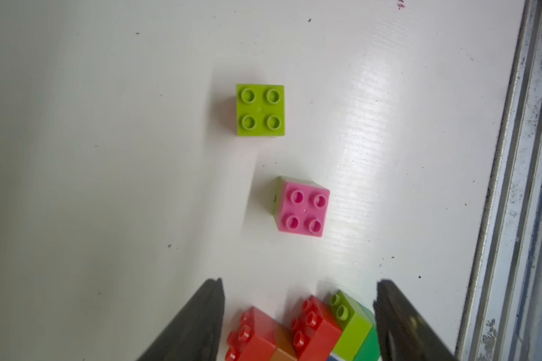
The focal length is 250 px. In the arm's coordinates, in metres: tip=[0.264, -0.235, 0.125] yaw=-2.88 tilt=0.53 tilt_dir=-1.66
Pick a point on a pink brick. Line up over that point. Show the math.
Pink brick: at (302, 207)
Where the gripper would land: (271, 219)
Error right in the image ~ 0.017 m
Error up in the image ~ 0.015 m
Image right, in the arm's axes = (cos(yaw), sin(yaw)) = (cos(-2.88), sin(-2.88)) = (-0.966, -0.259)
Image up, in the arm's axes = (-sin(yaw), cos(yaw)) = (0.259, -0.966)
Move = error right * image right + error up * image up = 0.017 * (-0.966, -0.259) + 0.015 * (0.259, -0.966) = (-0.013, -0.019) m
Goal = tip + move = (0.264, -0.235) + (-0.013, -0.019) = (0.251, -0.254) m
Length of the move = sqrt((-0.013)**2 + (-0.019)**2) = 0.023 m
Lined up before the move (within 0.02 m)? 0.023 >= 0.02, so no
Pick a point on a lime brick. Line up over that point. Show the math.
Lime brick: at (260, 110)
Where the gripper would land: (271, 219)
Error right in the image ~ -0.012 m
Error up in the image ~ 0.077 m
Image right, in the arm's axes = (cos(yaw), sin(yaw)) = (cos(-2.88), sin(-2.88)) = (-0.966, -0.259)
Image up, in the arm's axes = (-sin(yaw), cos(yaw)) = (0.259, -0.966)
Move = error right * image right + error up * image up = -0.012 * (-0.966, -0.259) + 0.077 * (0.259, -0.966) = (0.032, -0.071) m
Goal = tip + move = (0.264, -0.235) + (0.032, -0.071) = (0.296, -0.306) m
Length of the move = sqrt(0.032**2 + (-0.071)**2) = 0.078 m
Lined up before the move (within 0.02 m)? 0.078 >= 0.02, so no
